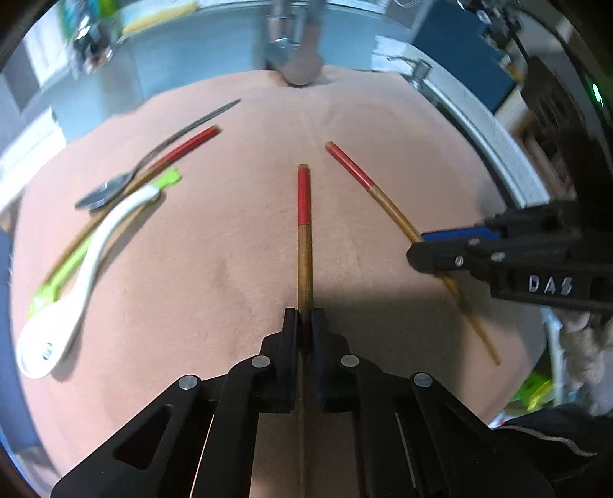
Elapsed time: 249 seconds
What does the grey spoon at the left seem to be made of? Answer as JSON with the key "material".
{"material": "metal"}
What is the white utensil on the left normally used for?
It is a spoon, normally used for scooping up food or liquid.
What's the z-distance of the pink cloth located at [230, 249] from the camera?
Around 13.4 centimeters.
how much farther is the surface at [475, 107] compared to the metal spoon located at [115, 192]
Around 14.9 centimeters.
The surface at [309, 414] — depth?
Around 10.7 centimeters.
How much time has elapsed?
The elapsed time is 249 seconds.
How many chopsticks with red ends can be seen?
Three chopsticks
